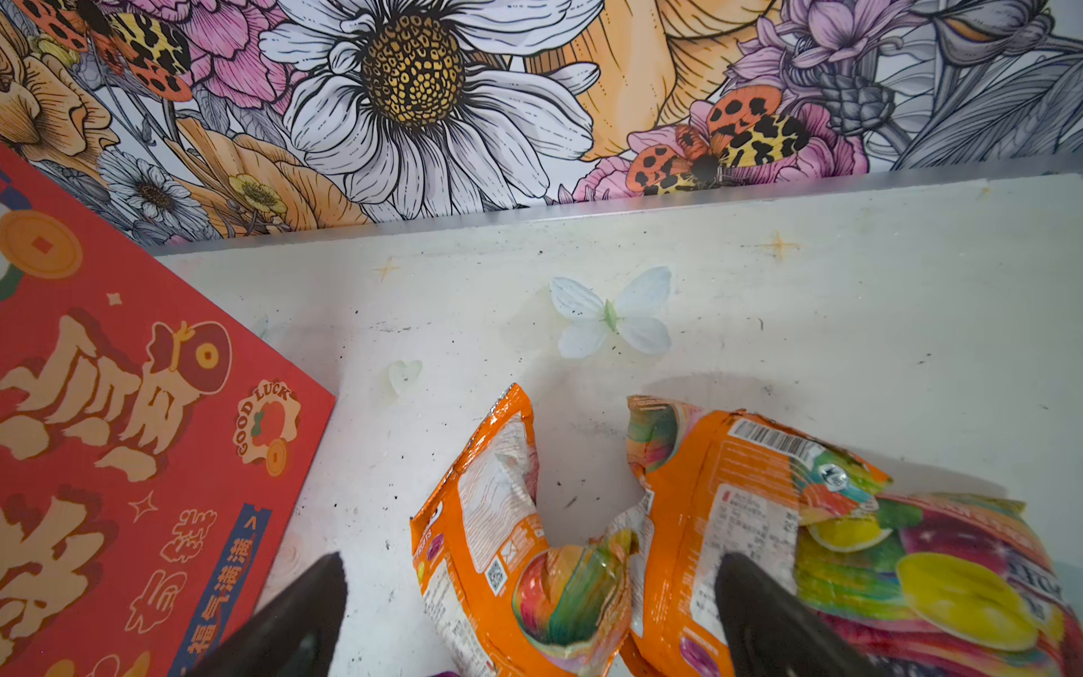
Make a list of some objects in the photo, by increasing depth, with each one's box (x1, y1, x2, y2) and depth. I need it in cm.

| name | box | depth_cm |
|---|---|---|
| orange snack bag | [411, 385, 643, 677] | 16.9 |
| orange snack bag | [622, 396, 890, 677] | 17.6 |

